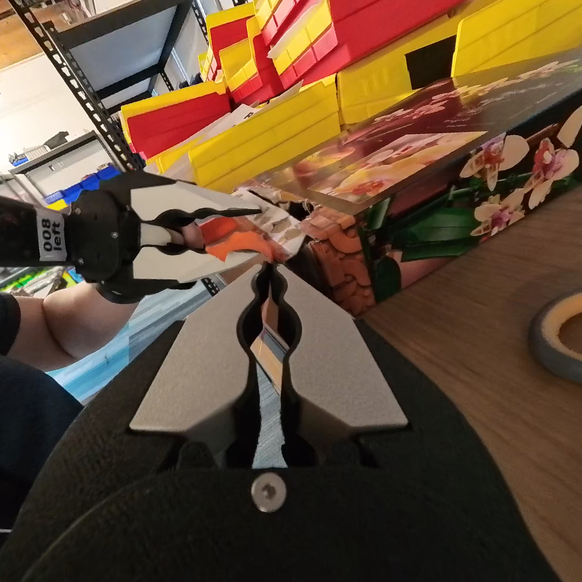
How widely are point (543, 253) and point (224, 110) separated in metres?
0.86

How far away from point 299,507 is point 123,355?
2.98m

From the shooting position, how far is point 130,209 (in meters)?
0.22

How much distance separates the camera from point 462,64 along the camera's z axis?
1.110ft

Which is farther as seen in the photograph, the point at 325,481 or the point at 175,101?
the point at 175,101

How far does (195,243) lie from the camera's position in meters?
0.27

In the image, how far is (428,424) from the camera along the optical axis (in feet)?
0.22

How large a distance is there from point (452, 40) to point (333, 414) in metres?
0.60

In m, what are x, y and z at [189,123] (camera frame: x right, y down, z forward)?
(-0.279, -0.450, 0.765)

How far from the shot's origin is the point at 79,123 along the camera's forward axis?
3921 millimetres

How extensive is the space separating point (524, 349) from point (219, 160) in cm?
40.8

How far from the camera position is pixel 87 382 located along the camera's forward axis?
7.964 ft

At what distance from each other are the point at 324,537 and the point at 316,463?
0.10 m

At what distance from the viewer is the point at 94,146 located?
420.1 cm

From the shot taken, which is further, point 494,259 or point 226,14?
point 226,14

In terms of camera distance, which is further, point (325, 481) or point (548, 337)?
point (548, 337)

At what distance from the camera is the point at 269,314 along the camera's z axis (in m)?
0.20

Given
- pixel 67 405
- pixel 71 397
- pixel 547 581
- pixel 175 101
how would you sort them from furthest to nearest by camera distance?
1. pixel 175 101
2. pixel 71 397
3. pixel 67 405
4. pixel 547 581

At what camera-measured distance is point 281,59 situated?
21.32 inches

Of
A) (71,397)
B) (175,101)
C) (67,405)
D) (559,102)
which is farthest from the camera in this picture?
(175,101)

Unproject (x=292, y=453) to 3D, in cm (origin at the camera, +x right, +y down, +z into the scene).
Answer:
(0.0, 8.4, 15.1)

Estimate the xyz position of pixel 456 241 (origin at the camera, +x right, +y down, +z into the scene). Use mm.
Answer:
(98, -30, 182)

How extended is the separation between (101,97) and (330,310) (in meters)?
2.83
